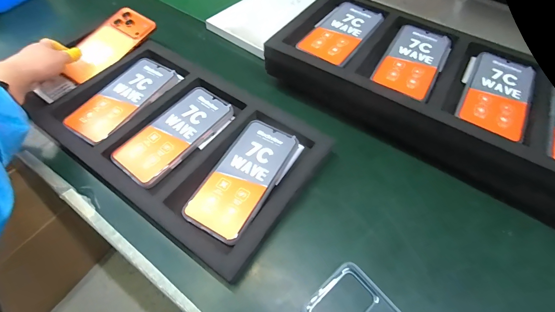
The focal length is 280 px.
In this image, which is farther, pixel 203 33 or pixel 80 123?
pixel 203 33

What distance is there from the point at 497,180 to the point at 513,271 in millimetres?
104

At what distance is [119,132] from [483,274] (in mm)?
484

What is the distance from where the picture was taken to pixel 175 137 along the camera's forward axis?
0.396 metres

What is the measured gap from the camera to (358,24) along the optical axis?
0.467m

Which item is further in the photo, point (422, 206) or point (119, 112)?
point (119, 112)

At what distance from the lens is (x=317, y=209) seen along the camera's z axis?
361 mm

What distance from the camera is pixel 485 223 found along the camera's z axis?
35.1cm

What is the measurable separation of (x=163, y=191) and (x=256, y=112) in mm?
167

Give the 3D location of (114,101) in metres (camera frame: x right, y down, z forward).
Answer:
(-0.246, -0.082, 0.429)

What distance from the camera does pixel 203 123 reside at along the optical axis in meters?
0.410

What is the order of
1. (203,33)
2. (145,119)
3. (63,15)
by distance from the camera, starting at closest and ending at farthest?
1. (145,119)
2. (203,33)
3. (63,15)

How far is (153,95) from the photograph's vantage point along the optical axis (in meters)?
0.437

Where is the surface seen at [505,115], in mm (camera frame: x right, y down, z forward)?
(288, -51, 359)

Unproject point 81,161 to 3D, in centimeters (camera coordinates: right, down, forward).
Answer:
(-24.8, 0.8, 36.0)

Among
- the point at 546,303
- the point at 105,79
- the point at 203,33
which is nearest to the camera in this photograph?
the point at 546,303

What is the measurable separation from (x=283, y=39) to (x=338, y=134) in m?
0.162

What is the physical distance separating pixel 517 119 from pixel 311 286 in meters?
0.325

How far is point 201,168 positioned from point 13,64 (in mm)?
275

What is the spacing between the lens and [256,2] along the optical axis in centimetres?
60.3

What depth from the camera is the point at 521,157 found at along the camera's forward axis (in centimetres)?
30.8

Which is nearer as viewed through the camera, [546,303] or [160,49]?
[546,303]

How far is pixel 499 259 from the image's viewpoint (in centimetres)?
32.7
